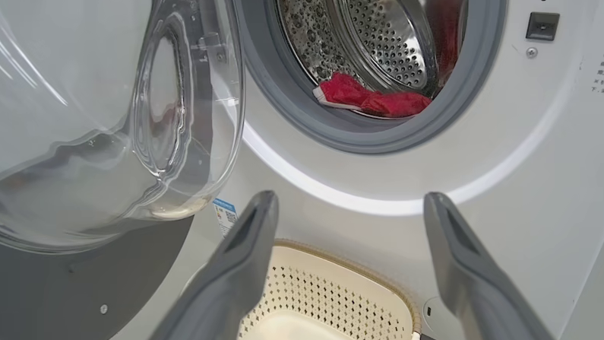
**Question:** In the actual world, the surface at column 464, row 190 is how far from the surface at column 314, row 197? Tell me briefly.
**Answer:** Estimated: 20.1 centimetres.

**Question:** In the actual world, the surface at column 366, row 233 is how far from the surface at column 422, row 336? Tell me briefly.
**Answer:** Estimated: 21.5 centimetres.

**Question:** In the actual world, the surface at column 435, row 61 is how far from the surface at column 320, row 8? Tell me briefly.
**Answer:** Estimated: 25.0 centimetres.

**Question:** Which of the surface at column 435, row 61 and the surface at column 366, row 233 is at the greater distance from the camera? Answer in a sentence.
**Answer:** It's the surface at column 435, row 61.

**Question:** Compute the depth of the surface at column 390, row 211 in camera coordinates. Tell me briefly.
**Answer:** Close to 44.5 centimetres.

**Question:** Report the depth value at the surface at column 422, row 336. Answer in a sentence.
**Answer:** It's roughly 54.9 centimetres from the lens.

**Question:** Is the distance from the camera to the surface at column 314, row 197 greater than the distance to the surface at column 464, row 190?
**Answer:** yes

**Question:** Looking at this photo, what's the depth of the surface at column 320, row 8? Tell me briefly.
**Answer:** About 75.5 centimetres.

